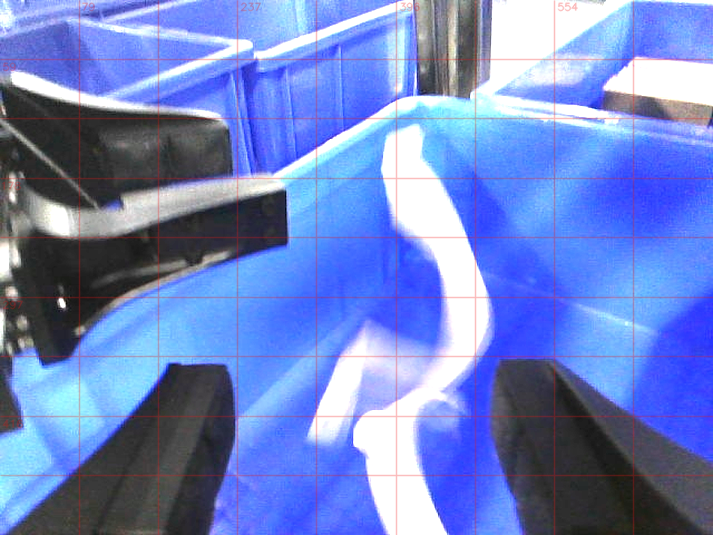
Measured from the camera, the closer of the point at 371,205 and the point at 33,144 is the point at 33,144.
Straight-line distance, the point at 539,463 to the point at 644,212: 369 millimeters.
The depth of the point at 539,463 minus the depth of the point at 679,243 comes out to -310 millimeters.
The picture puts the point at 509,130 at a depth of 437 millimeters.
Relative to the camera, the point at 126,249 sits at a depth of 174 millimeters.
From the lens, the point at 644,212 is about 401 millimeters away.
